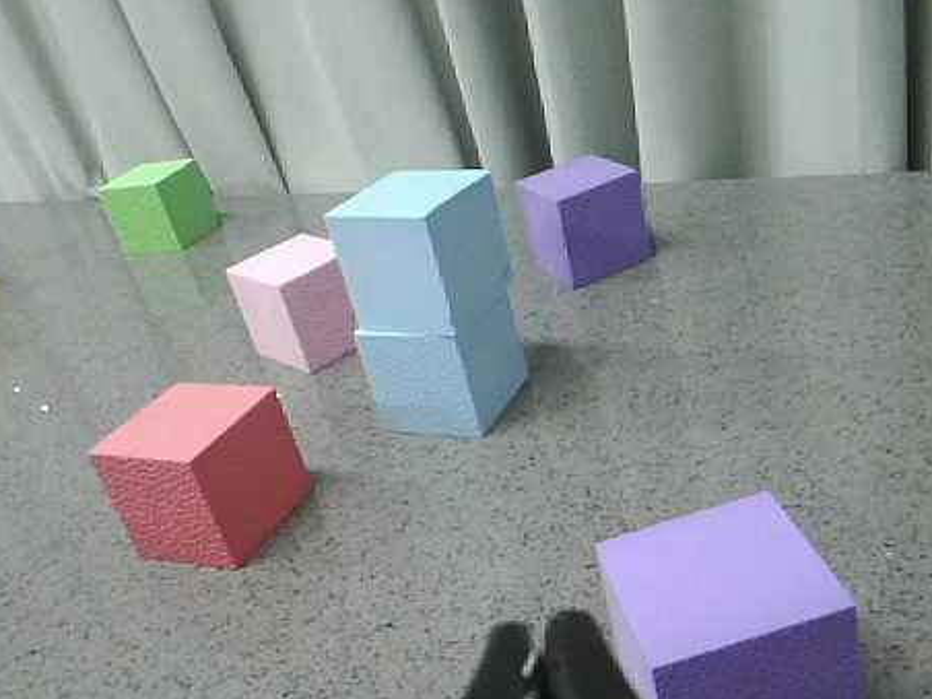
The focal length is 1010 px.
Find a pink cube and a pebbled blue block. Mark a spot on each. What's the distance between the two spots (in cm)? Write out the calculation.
Pink cube: pixel (289, 291), depth ≈ 59.3 cm
Pebbled blue block: pixel (419, 240), depth ≈ 46.0 cm
Gap across the image ≈ 9.1 cm
Depth gap = 59.3 − 46.0 = 13.3 cm
Straight-line distance = √(gap across the image² + depth gap²) = √(9.1² + 13.3²) = 16.1 cm
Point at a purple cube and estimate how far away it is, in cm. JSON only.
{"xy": [735, 621], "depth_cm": 28.7}
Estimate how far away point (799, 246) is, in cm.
63.5
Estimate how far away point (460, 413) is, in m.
0.511
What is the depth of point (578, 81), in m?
0.798
